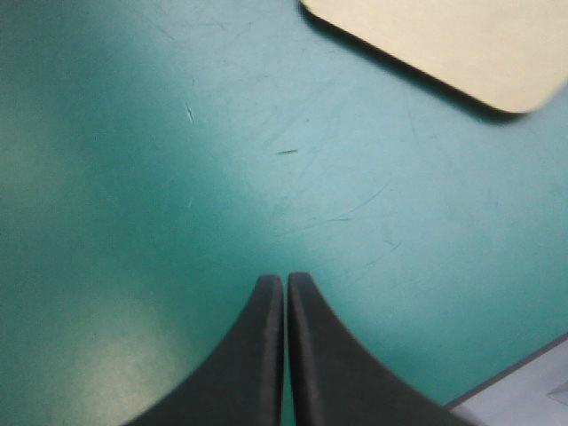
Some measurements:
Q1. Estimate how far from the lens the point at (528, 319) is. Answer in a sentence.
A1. Looking through the camera, the point at (528, 319) is about 20 centimeters away.

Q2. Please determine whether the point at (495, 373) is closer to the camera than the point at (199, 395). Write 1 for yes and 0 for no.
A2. 0

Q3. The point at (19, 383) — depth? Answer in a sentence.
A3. As far as I can tell, the point at (19, 383) is 20 centimeters from the camera.

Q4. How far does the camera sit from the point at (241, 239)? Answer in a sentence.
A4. The point at (241, 239) sits 21 centimeters from the camera.

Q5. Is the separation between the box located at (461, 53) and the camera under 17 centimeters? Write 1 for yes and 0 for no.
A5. 0

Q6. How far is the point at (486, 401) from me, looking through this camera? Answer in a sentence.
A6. From where the picture was taken, the point at (486, 401) is about 19 centimeters away.

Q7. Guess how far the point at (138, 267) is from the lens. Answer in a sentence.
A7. The camera sees the point at (138, 267) at a depth of 21 centimeters.

